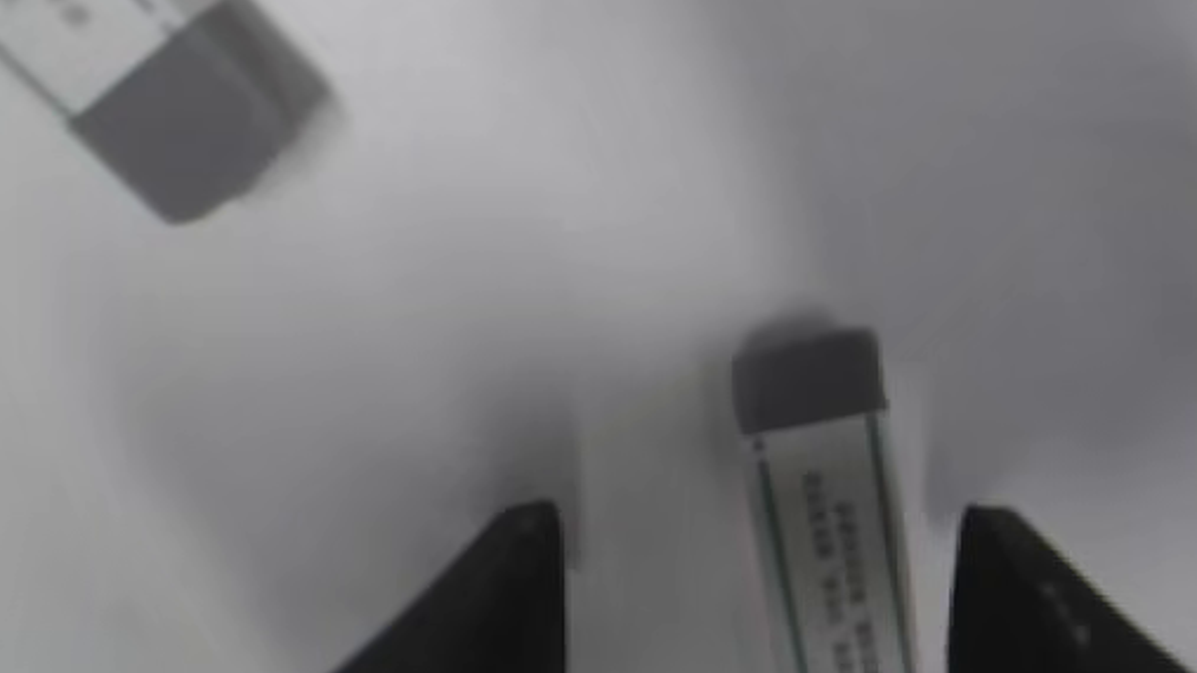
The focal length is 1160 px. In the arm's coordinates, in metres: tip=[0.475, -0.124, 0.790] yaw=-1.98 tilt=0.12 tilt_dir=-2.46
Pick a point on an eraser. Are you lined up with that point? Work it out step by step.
Eraser: pixel (827, 549)
Where the gripper would land: (744, 550)
Offset right in the image ≈ 0.010 m
Offset up in the image ≈ 0.000 m
Image right, in the arm's axes = (cos(yaw), sin(yaw)) = (cos(-1.98), sin(-1.98)) = (-0.398, -0.917)
Image up, in the arm's axes = (-sin(yaw), cos(yaw)) = (0.917, -0.398)
Move = offset right · image right + offset up · image up = 0.010 · (-0.398, -0.917) + 0.000 · (0.917, -0.398) = (-0.004, -0.009) m
Goal = tip + move = (0.475, -0.124) + (-0.004, -0.009) = (0.471, -0.133) m
Distance to move = √((-0.004)² + (-0.009)²) = 0.010 m
Lined up (within 0.02 m)? 0.010 < 0.02, so yes
